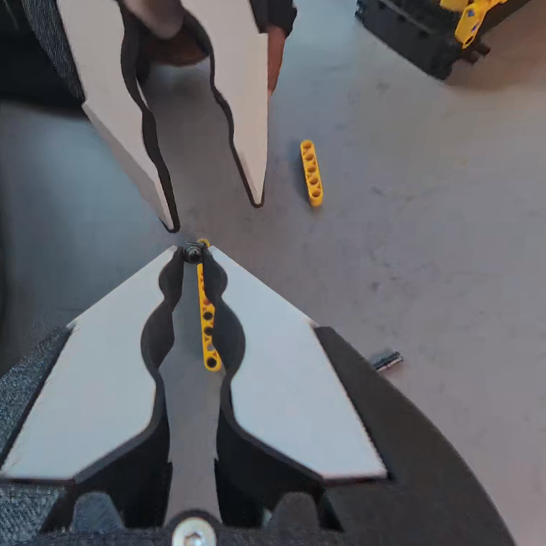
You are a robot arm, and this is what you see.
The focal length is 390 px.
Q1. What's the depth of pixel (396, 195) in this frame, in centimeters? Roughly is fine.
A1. approx. 24 cm

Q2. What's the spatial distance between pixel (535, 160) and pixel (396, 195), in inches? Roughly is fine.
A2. approx. 3 in

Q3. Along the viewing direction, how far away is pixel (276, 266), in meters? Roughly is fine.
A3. approx. 0.22 m

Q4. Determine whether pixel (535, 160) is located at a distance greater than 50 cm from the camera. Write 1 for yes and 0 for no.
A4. 0

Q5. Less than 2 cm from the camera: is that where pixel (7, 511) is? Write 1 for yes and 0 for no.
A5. 0

